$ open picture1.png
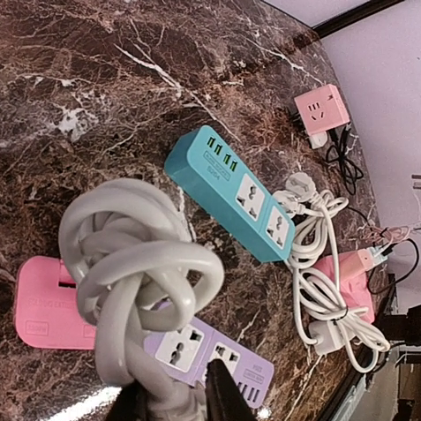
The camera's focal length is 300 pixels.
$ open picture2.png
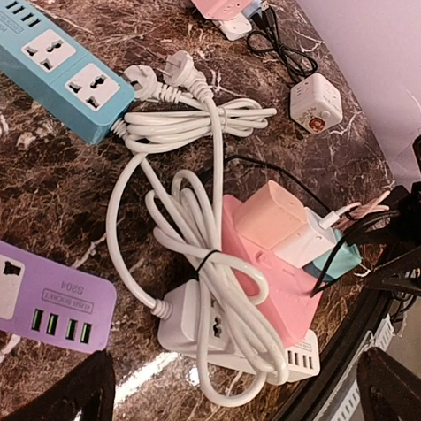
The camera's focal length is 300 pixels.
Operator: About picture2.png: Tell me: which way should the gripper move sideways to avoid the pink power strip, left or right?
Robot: Left
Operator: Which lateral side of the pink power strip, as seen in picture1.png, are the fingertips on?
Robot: Right
